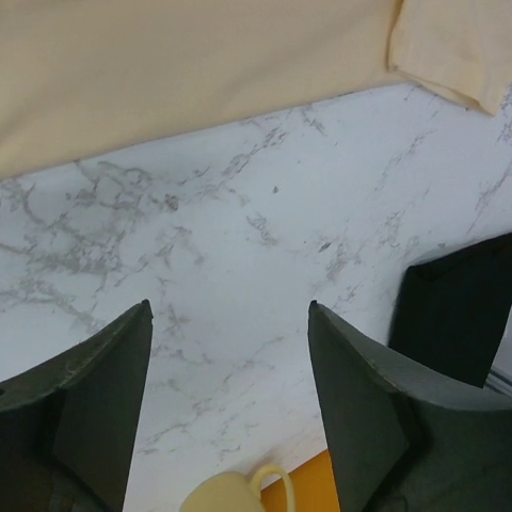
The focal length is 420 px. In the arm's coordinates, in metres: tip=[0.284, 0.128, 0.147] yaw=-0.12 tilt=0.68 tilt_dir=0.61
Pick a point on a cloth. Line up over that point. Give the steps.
Cloth: pixel (12, 88)
Where the gripper would land: (114, 212)
Offset right in the image ≈ -0.044 m
Offset up in the image ≈ 0.072 m
Image right, in the arm's axes = (cos(yaw), sin(yaw)) = (cos(-0.12), sin(-0.12)) = (0.993, -0.120)
Image up, in the arm's axes = (-sin(yaw), cos(yaw)) = (0.120, 0.993)
Move = offset right × image right + offset up × image up = -0.044 × (0.993, -0.120) + 0.072 × (0.120, 0.993) = (-0.035, 0.077) m
New position = tip + move = (0.284, 0.128) + (-0.035, 0.077) = (0.249, 0.205) m
Length of the move = √((-0.035)² + 0.077²) = 0.085 m
Lined up before the move (within 0.02 m)? 0.085 ≥ 0.02, so no
